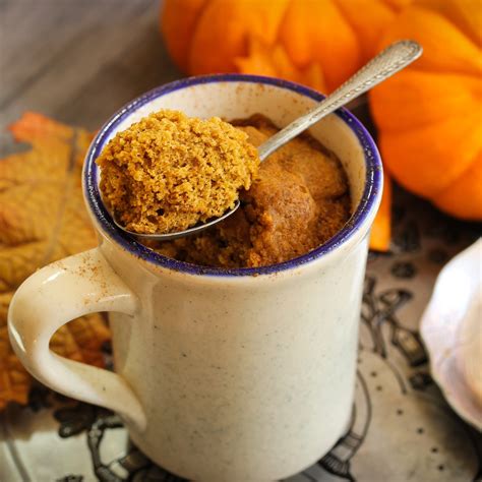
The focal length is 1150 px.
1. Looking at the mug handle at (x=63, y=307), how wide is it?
3.8 cm.
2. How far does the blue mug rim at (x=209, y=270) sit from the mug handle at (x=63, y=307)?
4.6 cm.
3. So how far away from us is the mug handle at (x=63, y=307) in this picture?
32.9 cm.
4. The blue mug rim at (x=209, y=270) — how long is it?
8.7 cm.
